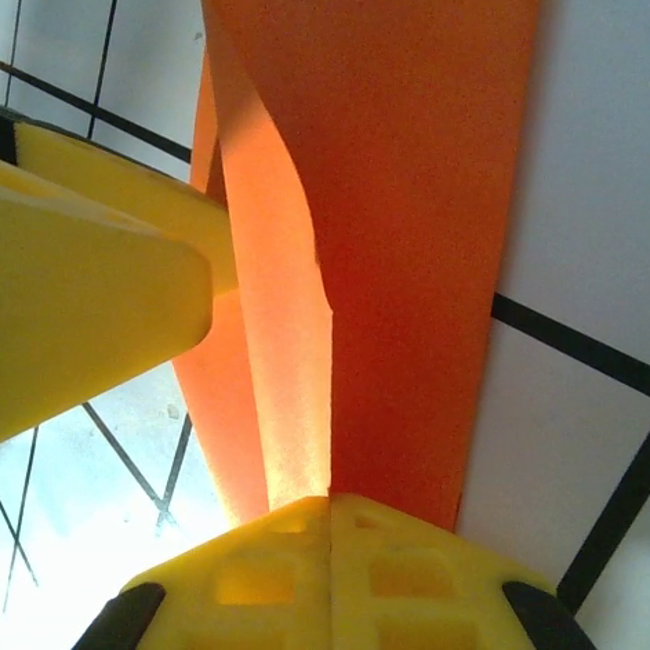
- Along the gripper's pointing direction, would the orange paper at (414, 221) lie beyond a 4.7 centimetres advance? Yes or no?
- no
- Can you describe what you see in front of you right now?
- A folded orange sheet fills the middle of my view, with bright light catching part of it. Yellow gripper parts are at the bottom edge, and another yellow piece reaches in from the left. Behind them is a pale surface crossed by black lines.
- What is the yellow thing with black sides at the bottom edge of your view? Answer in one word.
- Gripper
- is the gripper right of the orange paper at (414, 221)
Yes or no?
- no
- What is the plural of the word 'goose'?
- The plural of 'goose' is 'geese'.
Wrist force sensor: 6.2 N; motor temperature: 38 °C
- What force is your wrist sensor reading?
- My wrist force sensor reads 6.2 N.
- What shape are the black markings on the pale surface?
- They are long, straight strips.
